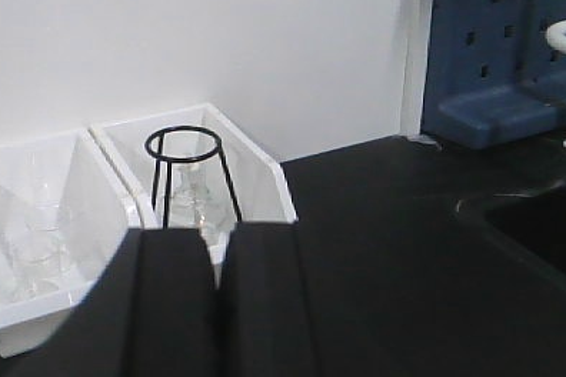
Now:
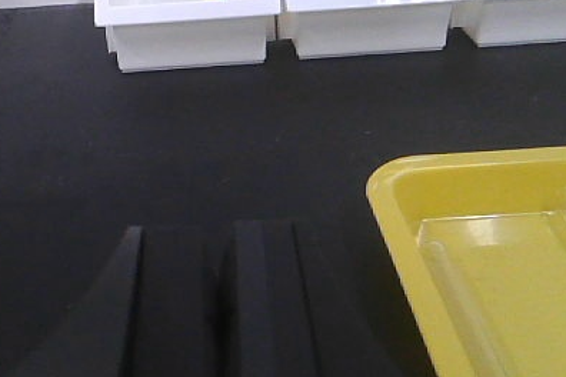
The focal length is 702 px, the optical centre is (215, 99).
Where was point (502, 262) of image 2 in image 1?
out of view
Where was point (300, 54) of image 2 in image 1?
[3, 355]
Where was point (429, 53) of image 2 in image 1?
hidden
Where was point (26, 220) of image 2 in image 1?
out of view
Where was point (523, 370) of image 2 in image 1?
out of view
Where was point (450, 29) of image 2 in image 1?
hidden
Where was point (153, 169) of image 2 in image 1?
out of view
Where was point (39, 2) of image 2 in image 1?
out of view
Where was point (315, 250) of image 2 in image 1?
on the gripper
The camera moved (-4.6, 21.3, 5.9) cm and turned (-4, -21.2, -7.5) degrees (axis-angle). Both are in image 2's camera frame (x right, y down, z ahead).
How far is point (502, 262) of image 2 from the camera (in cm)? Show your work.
In image 1: out of view, so can't triangulate
Estimated depth ≈ 37.2 cm
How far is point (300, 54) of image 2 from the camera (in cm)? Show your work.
In image 1: (3, 355)
Lens distortion: small
Corrected for the turn = (3, 355) rotated by (4, 21.2, 7.5) degrees = (244, 279)
Parallax in y = 279 − 54 = 225 px
Pixels from centre = 279 − 99 = 180 px
Depth = (focal length × move down − pixels from centre × move ahead) ÷ parallax = (702 × 21.3 − 180 × 5.9) ÷ 225 = (14952.6 − 1062) ÷ 225 = 13890.6 ÷ 225 = 61.7 cm
